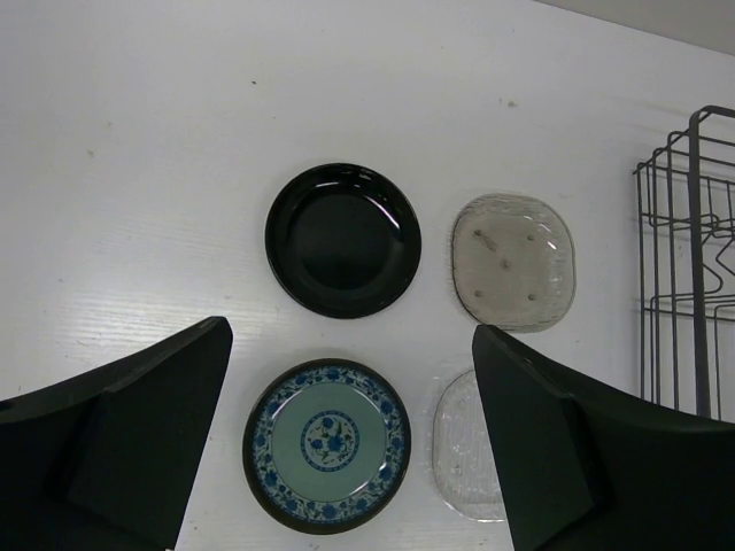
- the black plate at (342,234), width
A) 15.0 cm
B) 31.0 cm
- A
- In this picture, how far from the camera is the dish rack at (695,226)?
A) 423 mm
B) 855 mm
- A
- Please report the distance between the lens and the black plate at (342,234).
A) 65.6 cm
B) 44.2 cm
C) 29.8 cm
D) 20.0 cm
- B
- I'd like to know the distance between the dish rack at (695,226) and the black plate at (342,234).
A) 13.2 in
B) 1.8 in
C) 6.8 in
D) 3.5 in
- A
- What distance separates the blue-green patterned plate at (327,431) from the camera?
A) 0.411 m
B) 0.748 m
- A
